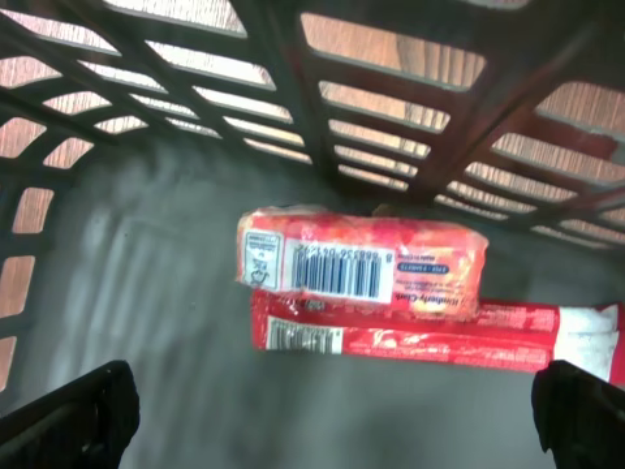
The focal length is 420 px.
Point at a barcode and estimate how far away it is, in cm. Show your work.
Position in the image: (291, 336)
Edges: (267, 333), (341, 338)
Span in pixels = √((341 − 267)² + (338 − 333)²) = 74 px
Physical span ≈ 3.2 cm
Depth = focal length × physical span ÷ span in pixels = 420 × 3.2 ÷ 74 = 18.2 cm
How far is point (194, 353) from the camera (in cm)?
18.6
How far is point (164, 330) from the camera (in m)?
0.187
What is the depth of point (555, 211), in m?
0.121
